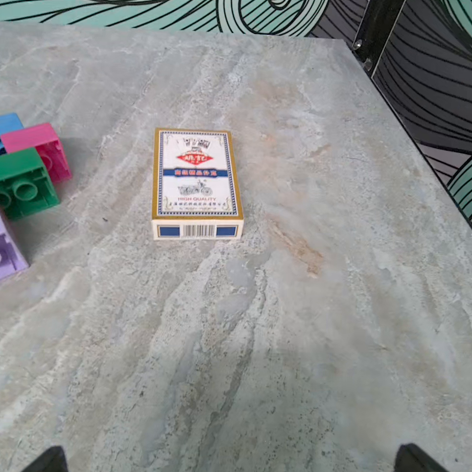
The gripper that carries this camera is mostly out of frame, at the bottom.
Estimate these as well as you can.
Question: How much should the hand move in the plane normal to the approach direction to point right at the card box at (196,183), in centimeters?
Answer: Left by 2 centimeters, up by 4 centimeters.

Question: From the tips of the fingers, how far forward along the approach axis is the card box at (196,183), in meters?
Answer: 0.16 meters.

